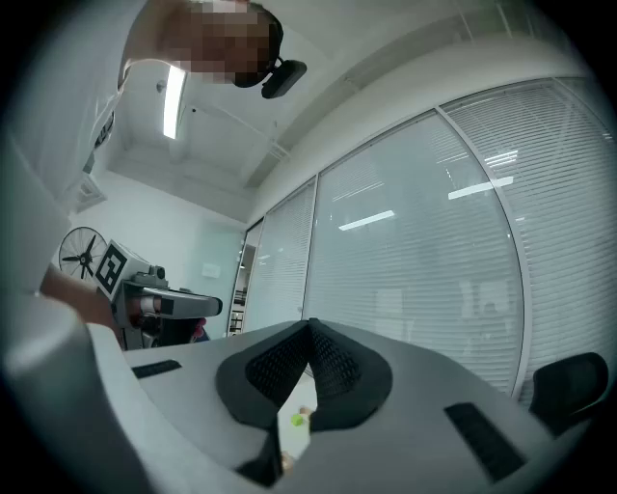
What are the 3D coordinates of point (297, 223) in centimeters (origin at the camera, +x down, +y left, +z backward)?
(-21.4, 10.8, -134.0)

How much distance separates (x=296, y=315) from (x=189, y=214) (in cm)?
257.1

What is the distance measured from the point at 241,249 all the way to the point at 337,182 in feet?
7.411

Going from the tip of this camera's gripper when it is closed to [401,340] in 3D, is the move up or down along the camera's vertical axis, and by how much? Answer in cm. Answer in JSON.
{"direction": "down", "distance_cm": 32.1}

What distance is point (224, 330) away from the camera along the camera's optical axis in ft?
6.993

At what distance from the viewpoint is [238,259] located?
8.465 ft

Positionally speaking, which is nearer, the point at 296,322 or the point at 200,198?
the point at 296,322

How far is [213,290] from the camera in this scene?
218.2 centimetres

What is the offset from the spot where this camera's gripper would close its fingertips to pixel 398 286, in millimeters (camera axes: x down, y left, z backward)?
(115, -387, -443)

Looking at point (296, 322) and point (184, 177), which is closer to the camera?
point (296, 322)

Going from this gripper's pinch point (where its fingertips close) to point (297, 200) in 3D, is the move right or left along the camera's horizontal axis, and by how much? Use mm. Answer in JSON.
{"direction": "left", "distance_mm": 117}

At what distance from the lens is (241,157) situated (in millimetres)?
2388

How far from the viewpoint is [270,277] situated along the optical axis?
141.1 cm

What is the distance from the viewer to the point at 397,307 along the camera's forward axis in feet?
1.722

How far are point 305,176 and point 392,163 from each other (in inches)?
38.19

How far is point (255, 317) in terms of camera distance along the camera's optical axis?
1.407 meters

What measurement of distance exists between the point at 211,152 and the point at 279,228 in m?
2.275

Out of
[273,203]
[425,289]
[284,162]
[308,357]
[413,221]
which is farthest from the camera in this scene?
[284,162]

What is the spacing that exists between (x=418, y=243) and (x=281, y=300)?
1.021 meters

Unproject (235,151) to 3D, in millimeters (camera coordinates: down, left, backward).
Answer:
(-1757, 1363, -2263)

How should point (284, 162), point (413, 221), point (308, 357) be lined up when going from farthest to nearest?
point (284, 162) > point (413, 221) > point (308, 357)

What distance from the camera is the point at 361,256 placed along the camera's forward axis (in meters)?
0.740

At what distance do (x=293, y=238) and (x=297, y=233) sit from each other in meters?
0.063

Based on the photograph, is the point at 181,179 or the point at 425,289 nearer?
the point at 425,289

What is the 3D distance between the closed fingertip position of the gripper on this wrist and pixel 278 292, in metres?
1.192

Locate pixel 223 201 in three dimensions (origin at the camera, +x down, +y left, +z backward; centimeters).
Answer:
(-89.5, 169.7, -257.1)

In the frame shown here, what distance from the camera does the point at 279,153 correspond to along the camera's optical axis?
6.740 ft
